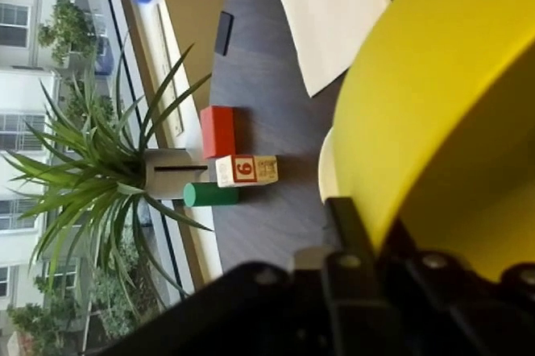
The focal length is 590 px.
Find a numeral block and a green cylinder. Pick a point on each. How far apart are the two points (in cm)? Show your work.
Numeral block: at (242, 171), depth: about 61.6 cm
Green cylinder: at (202, 192), depth: about 67.4 cm
Difference across the image: about 5.2 cm
Depth difference = 67.4 - 61.6 = 5.8 cm
Total distance = sqrt(difference across the image^2 + depth difference^2) = sqrt(5.2^2 + 5.8^2) = 7.8 cm
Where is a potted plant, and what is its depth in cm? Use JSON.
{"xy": [102, 176], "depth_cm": 102.3}
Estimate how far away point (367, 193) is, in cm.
14.7
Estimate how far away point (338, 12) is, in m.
0.56
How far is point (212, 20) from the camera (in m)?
1.29
